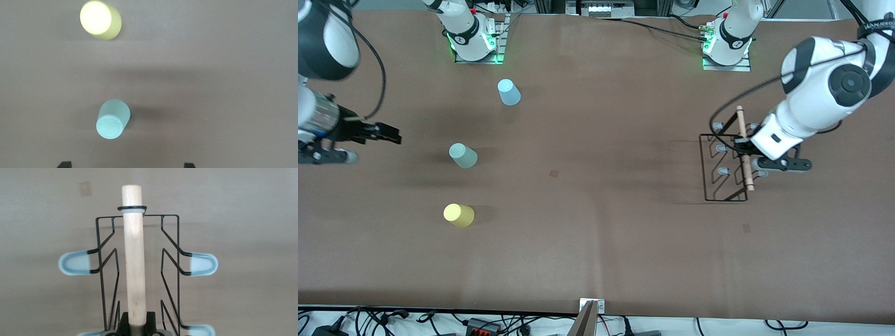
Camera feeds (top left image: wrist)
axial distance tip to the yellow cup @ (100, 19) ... 19 centimetres
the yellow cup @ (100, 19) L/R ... left
